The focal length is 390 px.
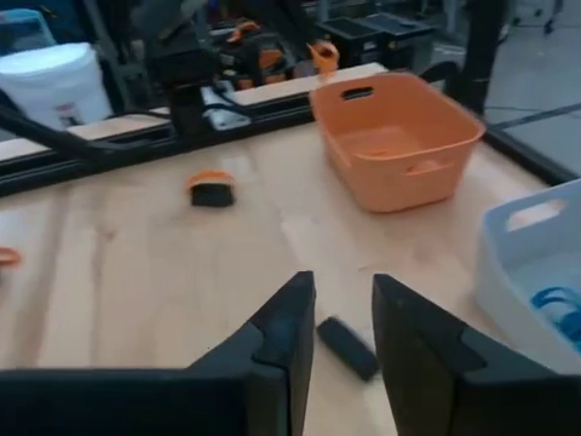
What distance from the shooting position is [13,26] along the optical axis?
211.1 centimetres

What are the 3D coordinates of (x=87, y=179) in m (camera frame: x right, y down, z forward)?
(-0.278, -0.052, 0.552)

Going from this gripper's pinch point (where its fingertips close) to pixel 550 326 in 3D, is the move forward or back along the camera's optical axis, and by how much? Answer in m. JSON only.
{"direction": "forward", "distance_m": 0.129}

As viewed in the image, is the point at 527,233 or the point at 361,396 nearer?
the point at 361,396

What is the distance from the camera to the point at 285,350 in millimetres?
63

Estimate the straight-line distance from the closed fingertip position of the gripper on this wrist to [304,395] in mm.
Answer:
35

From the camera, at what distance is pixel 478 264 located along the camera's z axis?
0.30 m

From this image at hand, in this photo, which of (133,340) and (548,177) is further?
(548,177)

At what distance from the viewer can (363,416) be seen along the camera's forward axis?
26.5 cm

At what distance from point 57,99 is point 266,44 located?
106.0 centimetres

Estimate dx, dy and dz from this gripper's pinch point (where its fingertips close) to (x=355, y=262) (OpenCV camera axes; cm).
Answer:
(4.7, 2.3, 26.8)

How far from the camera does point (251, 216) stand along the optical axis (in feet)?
1.47

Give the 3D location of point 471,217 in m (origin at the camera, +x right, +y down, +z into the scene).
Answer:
(0.192, -0.001, 0.407)

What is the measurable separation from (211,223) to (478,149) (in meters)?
0.35

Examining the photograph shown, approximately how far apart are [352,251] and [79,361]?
25.6 centimetres

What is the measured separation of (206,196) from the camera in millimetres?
466

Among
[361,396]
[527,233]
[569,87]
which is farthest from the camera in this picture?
[569,87]

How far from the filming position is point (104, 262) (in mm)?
416

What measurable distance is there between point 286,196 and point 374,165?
0.13 meters

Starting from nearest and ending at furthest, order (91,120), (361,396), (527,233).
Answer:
(361,396), (527,233), (91,120)

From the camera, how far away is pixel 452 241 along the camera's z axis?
15.03 inches

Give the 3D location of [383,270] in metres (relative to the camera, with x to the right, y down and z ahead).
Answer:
(0.087, 0.049, 0.364)

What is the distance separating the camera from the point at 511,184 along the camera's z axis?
0.44 m

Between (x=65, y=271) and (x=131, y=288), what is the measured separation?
0.274 feet

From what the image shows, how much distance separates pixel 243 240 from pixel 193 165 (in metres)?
0.18

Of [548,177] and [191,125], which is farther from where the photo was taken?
[191,125]

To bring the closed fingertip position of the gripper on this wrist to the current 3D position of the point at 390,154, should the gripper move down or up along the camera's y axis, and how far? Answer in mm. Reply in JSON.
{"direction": "up", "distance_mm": 103}
